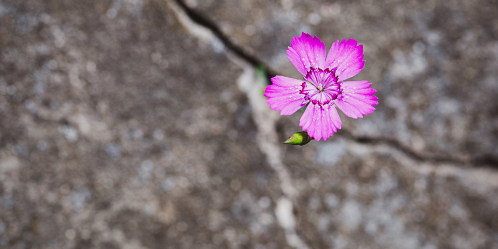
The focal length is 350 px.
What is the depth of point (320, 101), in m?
0.065
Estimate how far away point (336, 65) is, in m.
0.064
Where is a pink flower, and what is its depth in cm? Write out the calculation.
Location: (322, 85)
Endpoints: (269, 104), (362, 69)
Size in pixels = sqrt((362 - 269)^2 + (104 - 69)^2) = 99 px
Physical size: about 1.8 cm
Distance from the camera = focal length * physical size / size in pixels = 350 * 1.8 / 99 = 6.4 cm
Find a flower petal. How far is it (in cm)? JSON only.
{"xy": [357, 99], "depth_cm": 6.5}
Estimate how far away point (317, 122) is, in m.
0.063
